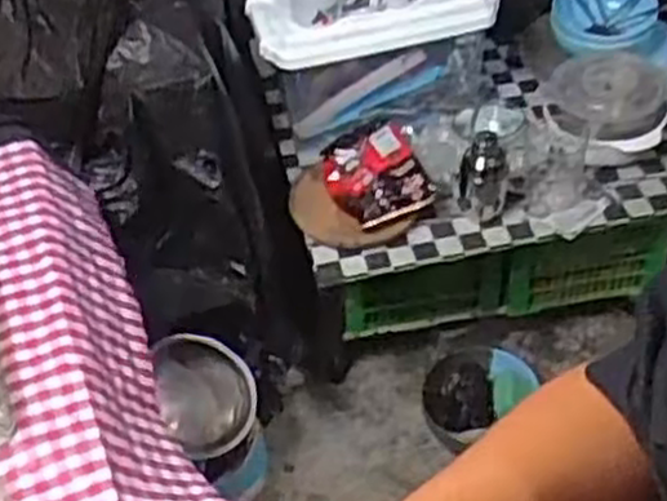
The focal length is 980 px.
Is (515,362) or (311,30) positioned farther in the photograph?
(515,362)

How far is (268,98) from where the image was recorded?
5.619 feet

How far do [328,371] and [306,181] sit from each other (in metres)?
0.395

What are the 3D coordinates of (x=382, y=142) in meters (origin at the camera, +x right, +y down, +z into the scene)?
(0.079, -0.174, 1.631)

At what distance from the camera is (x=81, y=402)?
3.077 feet

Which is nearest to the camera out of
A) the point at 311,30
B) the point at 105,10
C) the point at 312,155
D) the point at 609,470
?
the point at 609,470

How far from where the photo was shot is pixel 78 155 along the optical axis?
1.313m

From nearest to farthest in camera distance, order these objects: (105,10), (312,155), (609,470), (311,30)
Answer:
(609,470) → (105,10) → (311,30) → (312,155)

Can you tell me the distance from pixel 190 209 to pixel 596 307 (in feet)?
3.036

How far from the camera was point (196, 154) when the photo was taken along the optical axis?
1322 mm

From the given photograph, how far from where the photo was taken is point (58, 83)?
49.08 inches

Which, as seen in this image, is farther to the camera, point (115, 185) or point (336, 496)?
point (336, 496)

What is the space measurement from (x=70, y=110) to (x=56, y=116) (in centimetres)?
2.0

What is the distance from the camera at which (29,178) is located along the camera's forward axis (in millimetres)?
1169

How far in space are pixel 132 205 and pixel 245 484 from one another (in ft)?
1.951

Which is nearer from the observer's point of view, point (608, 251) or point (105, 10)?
point (105, 10)

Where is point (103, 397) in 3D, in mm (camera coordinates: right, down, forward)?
(-229, 146, 964)

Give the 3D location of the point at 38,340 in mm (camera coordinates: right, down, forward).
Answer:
(-301, 91, 988)

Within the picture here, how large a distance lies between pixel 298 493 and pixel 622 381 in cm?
143.0

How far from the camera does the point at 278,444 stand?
178.6 cm

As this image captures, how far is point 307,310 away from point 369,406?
240 millimetres

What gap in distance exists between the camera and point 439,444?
5.961 ft

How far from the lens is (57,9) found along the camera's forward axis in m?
1.304
